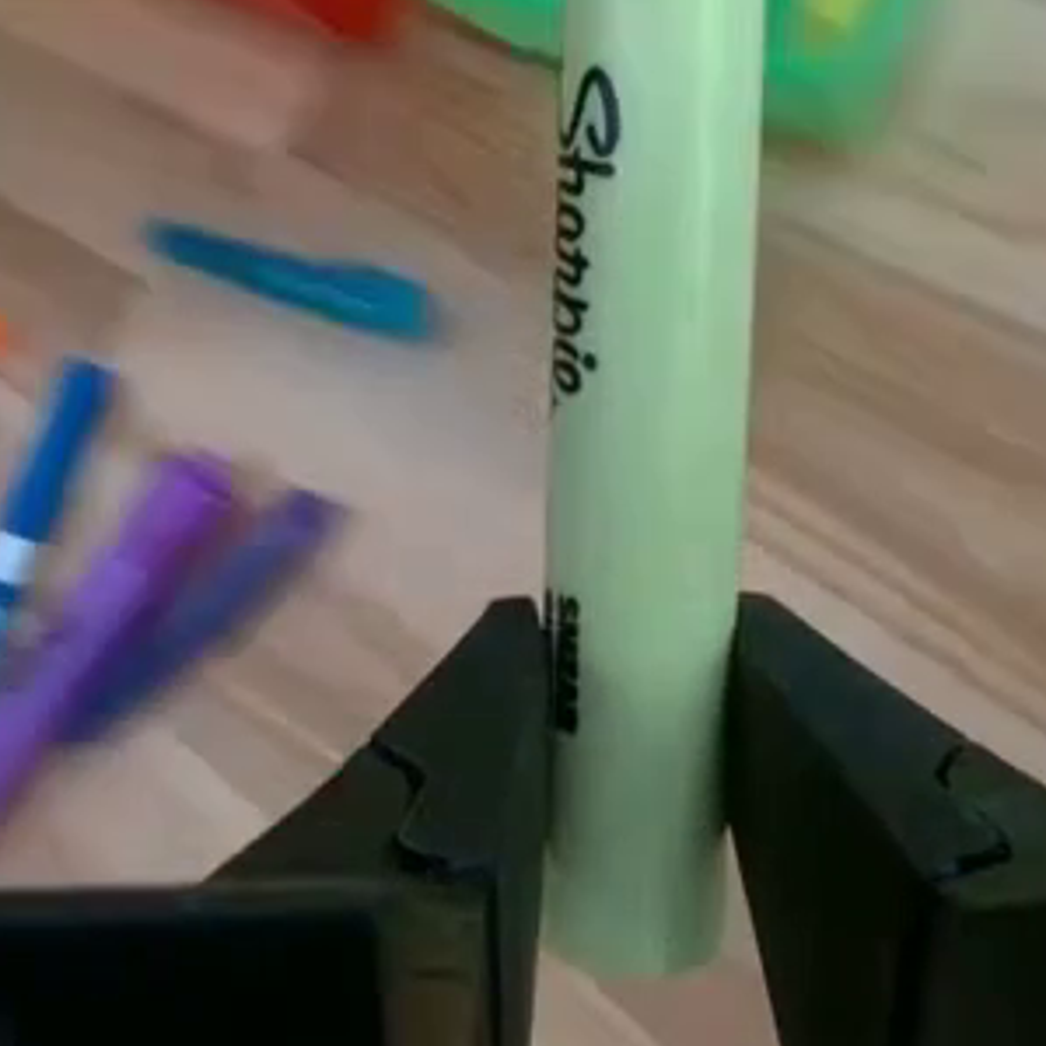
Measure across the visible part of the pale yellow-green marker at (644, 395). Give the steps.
Physical size ≈ 1.5 cm
Edges: (553, 391), (745, 400)
Size in the image = √((745 - 553)² + (400 - 391)²) = 192 px
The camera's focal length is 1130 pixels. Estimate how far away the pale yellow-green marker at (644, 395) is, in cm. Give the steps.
Depth = focal length × physical size / size in the image = 1130 × 1.5 / 192 = 8.8 cm
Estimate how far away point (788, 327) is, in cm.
22.4
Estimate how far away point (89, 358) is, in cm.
29.6
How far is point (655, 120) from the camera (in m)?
0.083
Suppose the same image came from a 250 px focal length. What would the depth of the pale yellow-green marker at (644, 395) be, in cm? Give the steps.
Depth = focal length × physical size / size in the image = 250 × 1.5 / 192 = 2.0 cm
